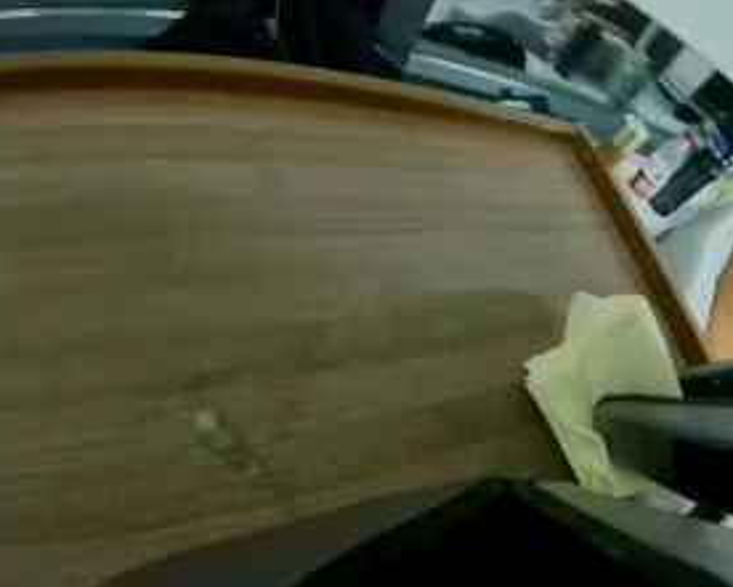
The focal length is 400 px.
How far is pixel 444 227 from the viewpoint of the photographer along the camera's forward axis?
0.648ft

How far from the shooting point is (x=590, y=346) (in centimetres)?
15.2

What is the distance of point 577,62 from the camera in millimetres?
1064

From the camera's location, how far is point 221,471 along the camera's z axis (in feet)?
0.423

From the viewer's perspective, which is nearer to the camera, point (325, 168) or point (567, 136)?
point (325, 168)

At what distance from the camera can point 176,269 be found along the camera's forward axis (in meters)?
0.156

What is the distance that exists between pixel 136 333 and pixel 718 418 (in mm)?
202

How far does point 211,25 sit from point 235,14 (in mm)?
34

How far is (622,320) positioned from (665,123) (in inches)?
62.13

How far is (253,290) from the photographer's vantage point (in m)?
0.159

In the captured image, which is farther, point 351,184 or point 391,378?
point 351,184

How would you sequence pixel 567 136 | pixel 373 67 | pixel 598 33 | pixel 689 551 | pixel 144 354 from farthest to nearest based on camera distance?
pixel 598 33, pixel 373 67, pixel 567 136, pixel 144 354, pixel 689 551

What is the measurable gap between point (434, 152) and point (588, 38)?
1241mm

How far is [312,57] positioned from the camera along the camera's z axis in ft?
1.722

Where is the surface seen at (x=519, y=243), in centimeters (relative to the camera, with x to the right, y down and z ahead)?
(8.2, -2.8, 20.6)

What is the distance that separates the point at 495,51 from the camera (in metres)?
0.884

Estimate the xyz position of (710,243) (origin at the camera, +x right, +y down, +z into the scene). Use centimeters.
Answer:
(76.6, -11.9, 68.2)

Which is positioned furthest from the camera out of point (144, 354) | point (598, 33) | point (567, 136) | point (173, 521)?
point (598, 33)

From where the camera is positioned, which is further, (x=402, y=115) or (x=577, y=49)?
(x=577, y=49)

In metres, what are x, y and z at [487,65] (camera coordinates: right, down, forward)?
(0.253, -0.535, 0.824)

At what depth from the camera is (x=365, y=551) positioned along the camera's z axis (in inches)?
2.72

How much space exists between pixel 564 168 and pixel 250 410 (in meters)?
0.246

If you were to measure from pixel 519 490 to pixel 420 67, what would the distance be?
0.798 m
